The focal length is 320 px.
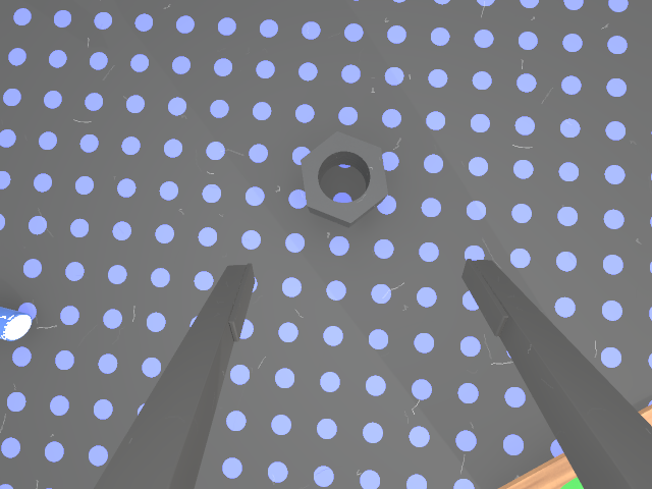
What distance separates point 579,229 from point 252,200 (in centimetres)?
17.2

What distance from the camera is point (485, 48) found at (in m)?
0.17

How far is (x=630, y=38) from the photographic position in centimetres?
16.9

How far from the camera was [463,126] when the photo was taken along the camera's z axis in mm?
169

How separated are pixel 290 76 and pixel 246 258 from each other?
10.2cm

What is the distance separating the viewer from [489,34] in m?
0.17

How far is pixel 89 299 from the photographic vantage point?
0.17 meters

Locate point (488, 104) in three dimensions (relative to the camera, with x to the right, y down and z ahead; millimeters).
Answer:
(87, -75, 169)

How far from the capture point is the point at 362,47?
173mm

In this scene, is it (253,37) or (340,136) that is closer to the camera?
(340,136)

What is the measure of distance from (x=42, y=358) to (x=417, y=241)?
0.21 m

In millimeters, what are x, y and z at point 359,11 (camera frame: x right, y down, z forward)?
(18, -128, 174)

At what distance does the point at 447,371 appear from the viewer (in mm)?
162

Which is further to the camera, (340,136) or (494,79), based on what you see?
(494,79)

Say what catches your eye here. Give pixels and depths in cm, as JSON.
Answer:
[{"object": "nut", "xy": [355, 158], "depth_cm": 15.5}]

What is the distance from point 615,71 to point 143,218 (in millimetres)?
265

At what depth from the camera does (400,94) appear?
17.1 centimetres
